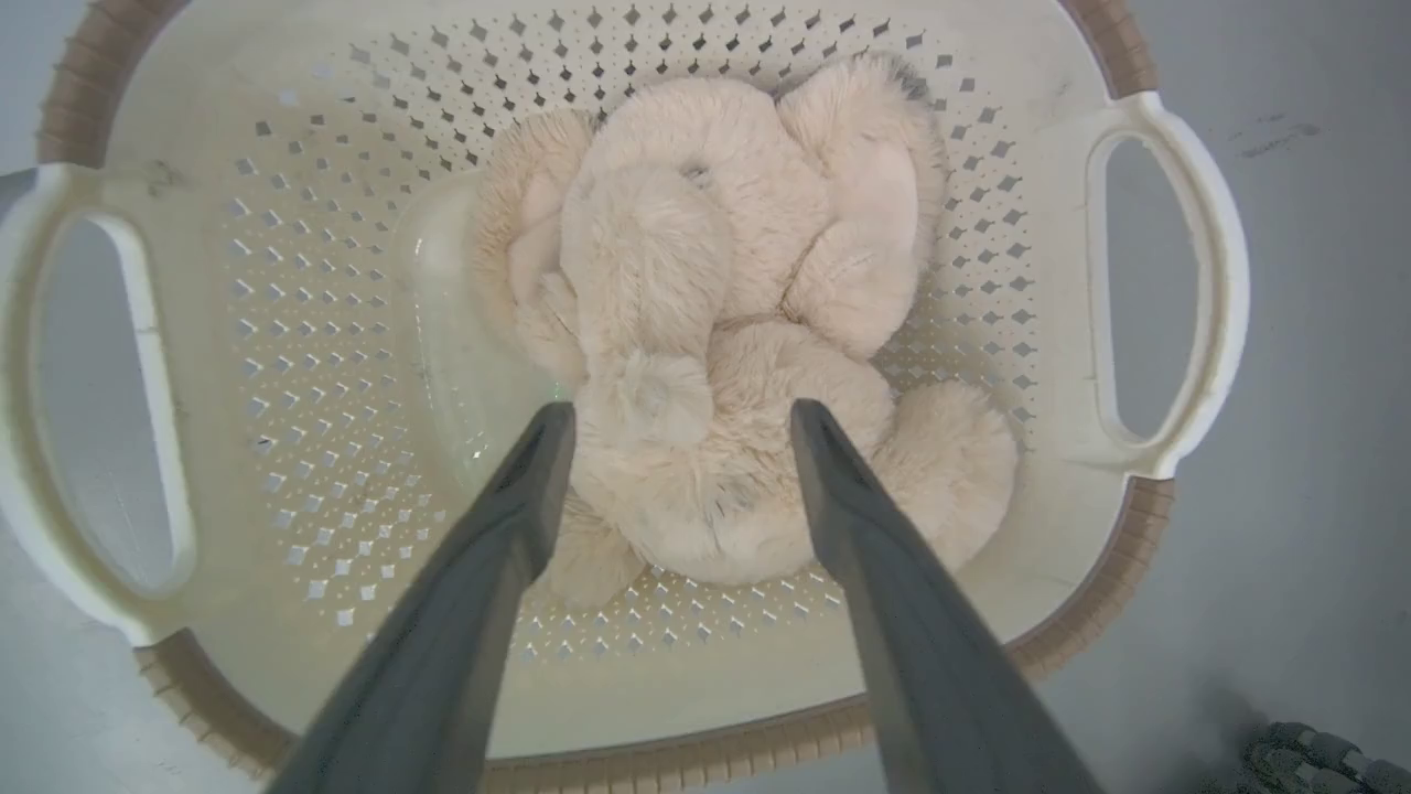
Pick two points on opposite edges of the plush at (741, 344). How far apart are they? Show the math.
Real span ≈ 19.0 cm
Endpoints: (683, 79), (791, 573)
Apparent span = √((791 - 683)² + (573 - 79)²) = 506 px
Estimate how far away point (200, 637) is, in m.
0.137
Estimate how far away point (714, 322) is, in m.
0.199
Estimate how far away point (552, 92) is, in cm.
21.3
